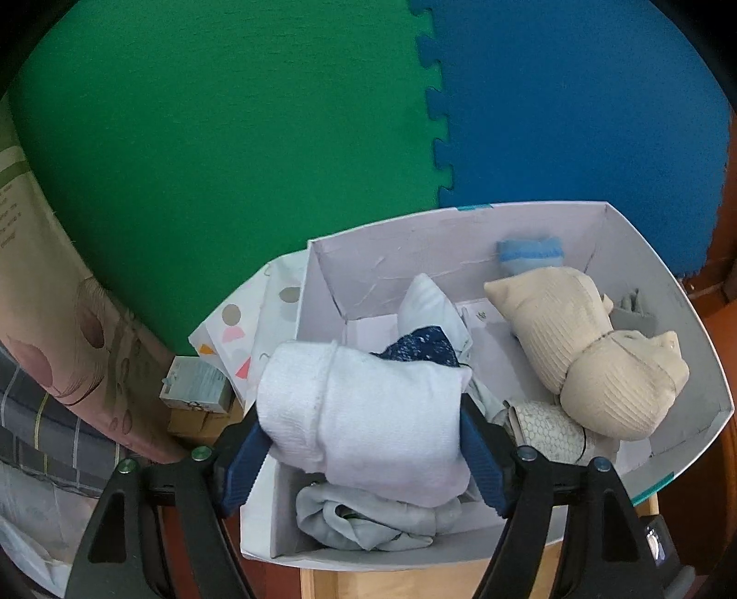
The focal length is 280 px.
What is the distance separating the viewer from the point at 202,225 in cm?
37.6

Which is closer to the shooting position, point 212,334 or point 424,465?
point 424,465

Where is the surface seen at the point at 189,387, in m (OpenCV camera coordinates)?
(-0.386, 0.157, 0.530)

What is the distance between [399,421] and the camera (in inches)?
3.76

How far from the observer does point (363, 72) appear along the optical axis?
0.783 ft

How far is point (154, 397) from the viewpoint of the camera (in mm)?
475

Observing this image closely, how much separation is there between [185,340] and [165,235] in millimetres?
278

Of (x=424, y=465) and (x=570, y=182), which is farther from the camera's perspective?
(x=570, y=182)

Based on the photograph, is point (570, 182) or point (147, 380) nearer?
point (570, 182)

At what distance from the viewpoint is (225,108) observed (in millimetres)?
254

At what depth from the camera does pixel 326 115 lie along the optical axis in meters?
0.280

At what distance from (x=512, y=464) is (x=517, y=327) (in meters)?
0.138

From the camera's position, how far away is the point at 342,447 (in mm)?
93

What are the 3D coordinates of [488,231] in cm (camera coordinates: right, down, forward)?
(10.7, -7.3, 21.9)

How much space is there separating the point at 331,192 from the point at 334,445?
34.8 cm

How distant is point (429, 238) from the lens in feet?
0.747

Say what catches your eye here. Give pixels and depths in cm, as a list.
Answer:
- patterned roll (547, 428): 14.2 cm
- white rolled garment (363, 414): 9.5 cm
- light blue roll (529, 254): 20.7 cm
- small carton (196, 384): 53.4 cm
- white cardboard box (460, 221): 21.5 cm

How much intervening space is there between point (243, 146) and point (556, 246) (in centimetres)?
37.6
